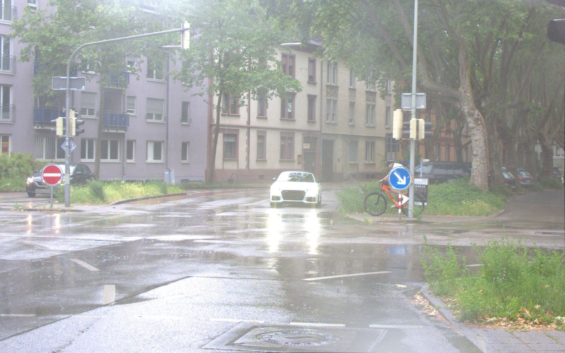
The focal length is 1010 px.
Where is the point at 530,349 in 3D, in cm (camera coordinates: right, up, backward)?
(205, -144, -825)

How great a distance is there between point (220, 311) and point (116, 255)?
20.7 metres

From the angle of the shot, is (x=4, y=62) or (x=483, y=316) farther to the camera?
(x=4, y=62)

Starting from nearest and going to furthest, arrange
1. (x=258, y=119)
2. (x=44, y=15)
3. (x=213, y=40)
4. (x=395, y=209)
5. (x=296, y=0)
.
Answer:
(x=395, y=209), (x=296, y=0), (x=44, y=15), (x=213, y=40), (x=258, y=119)

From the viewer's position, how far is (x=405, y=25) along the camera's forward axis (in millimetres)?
43059

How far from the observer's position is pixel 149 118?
66.6 m

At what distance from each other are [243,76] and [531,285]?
53.8 m

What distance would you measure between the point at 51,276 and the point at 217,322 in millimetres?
21508

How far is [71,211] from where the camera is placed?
97.3 ft

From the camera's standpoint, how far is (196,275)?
12.5m

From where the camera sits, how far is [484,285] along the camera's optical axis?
1091cm

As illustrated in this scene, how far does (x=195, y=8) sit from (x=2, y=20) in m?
13.9

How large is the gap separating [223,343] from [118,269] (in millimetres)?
22334

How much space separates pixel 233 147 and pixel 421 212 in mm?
48267

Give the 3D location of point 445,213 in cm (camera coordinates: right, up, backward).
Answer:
(521, -128, -3179)

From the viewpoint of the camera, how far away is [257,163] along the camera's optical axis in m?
77.6

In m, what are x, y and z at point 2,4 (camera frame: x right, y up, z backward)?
(-15.33, 9.24, -55.57)

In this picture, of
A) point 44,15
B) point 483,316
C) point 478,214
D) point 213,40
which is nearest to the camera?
point 483,316

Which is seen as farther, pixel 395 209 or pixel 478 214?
pixel 478 214

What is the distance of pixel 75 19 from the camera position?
5229 cm

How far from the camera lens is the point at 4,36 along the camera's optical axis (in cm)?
5574

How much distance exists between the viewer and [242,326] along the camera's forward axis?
917cm

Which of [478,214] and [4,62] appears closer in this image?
[478,214]
